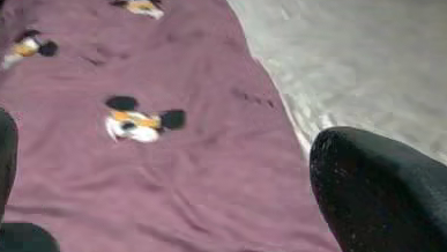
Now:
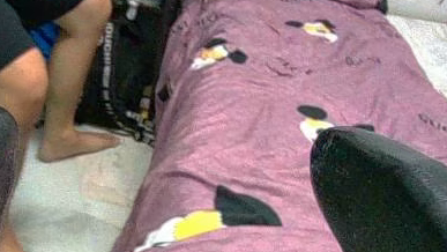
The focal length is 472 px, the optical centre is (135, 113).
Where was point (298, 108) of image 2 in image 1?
[106, 101]
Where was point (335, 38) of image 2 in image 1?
[160, 14]
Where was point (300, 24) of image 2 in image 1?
[124, 3]
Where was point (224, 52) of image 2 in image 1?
[34, 45]
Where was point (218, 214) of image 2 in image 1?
out of view
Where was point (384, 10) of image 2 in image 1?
out of view
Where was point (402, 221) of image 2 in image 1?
on the gripper
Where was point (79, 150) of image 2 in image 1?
out of view
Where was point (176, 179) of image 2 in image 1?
out of view
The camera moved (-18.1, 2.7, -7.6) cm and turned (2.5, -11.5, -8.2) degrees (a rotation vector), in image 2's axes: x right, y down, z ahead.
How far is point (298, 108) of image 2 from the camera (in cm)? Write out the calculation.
In image 1: (106, 101)
Lens distortion: small
Corrected for the turn = (106, 101) rotated by (-2.5, 11.5, 8.2) degrees = (201, 124)
Shift in x = 201 - 298 = -97 px
Pixels from centre = 201 - 135 = 66 px
Depth = (focal length * move right - pixels from centre * move ahead) / shift = (472 * (-18.1) - 66 * (-7.6)) / (-97) = (-8543.2 - (-501.6)) / (-97) = -8041.6 / (-97) = 82.9 cm
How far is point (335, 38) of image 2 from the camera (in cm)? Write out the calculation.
In image 1: (160, 14)
Lens distortion: small
Corrected for the turn = (160, 14) rotated by (-2.5, 11.5, 8.2) degrees = (269, 44)
Shift in x = 269 - 335 = -66 px
Pixels from centre = 269 - 135 = 134 px
Depth = (focal length * move right - pixels from centre * move ahead) / shift = (472 * (-18.1) - 134 * (-7.6)) / (-66) = (-8543.2 - (-1018.4)) / (-66) = -7524.8 / (-66) = 114.0 cm
